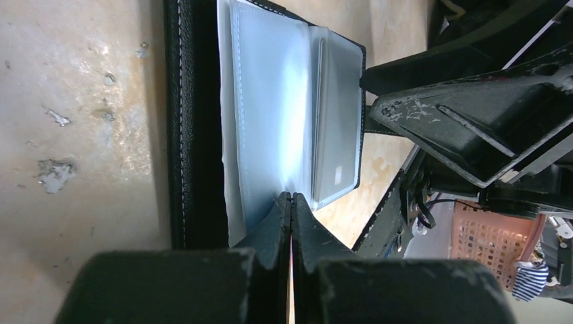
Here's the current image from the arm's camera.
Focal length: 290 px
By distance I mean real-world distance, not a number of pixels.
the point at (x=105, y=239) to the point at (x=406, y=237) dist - 0.354 m
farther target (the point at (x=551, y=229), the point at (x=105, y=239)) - the point at (x=551, y=229)
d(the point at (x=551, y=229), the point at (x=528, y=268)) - 0.105 m
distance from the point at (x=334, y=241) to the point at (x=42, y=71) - 0.087 m
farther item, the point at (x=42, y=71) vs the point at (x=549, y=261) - the point at (x=549, y=261)
